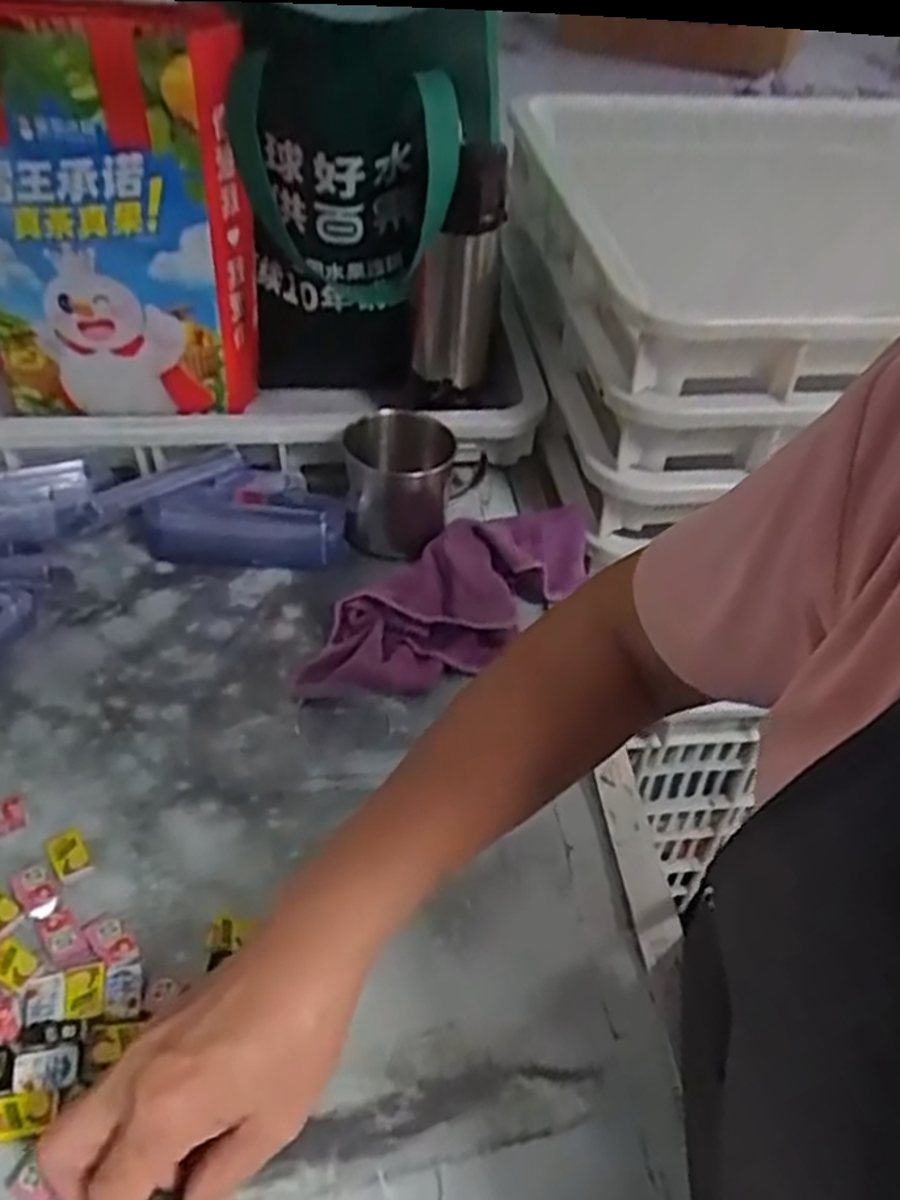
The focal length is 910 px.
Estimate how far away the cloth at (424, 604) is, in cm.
62.7
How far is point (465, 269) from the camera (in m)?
0.619
